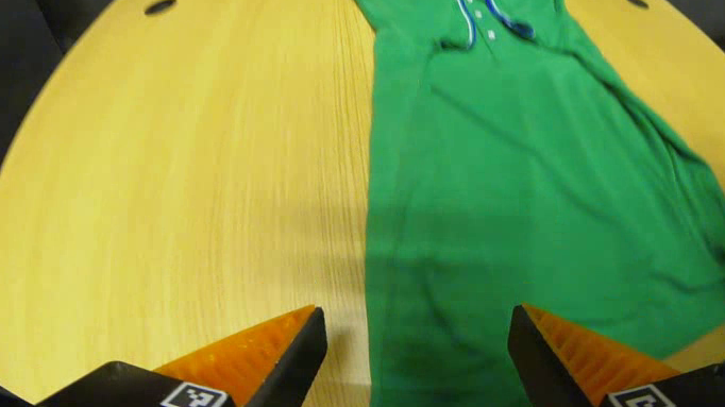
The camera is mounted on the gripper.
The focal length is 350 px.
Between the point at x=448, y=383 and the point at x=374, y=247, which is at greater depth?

the point at x=374, y=247

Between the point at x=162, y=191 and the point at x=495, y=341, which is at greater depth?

the point at x=162, y=191

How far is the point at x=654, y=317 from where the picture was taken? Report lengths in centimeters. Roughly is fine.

15 cm

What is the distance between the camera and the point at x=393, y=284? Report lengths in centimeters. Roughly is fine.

18 cm

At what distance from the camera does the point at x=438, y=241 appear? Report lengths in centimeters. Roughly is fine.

19 cm

